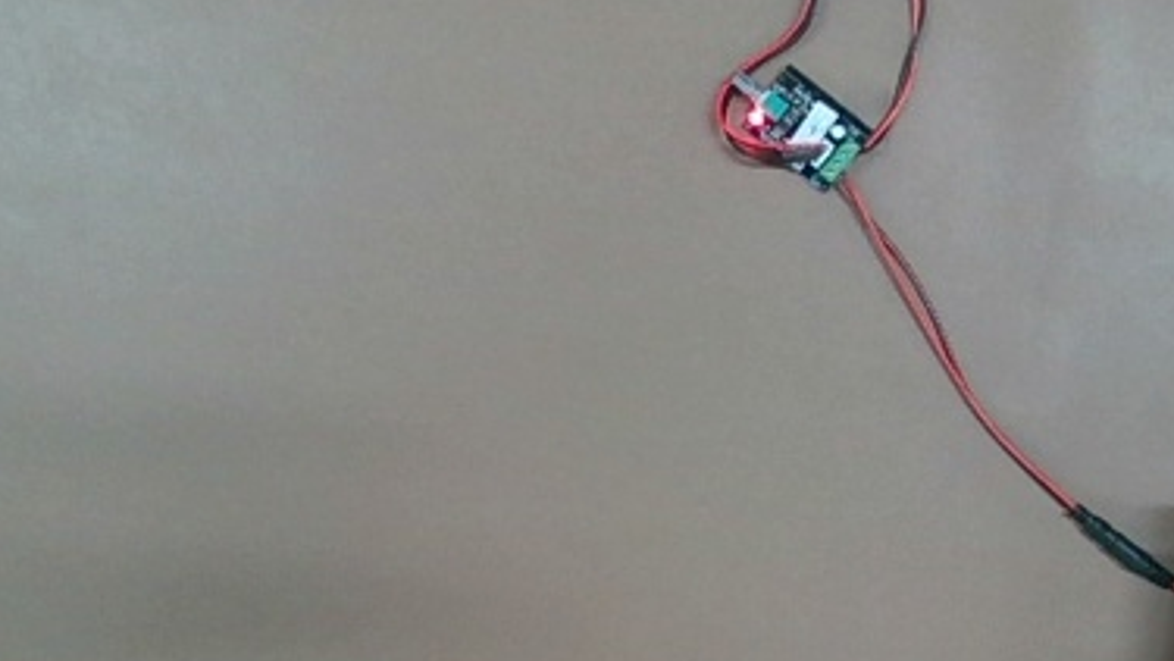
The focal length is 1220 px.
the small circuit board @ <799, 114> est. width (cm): 3.3
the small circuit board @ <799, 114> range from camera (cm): 54.2
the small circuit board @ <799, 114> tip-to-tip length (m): 0.050
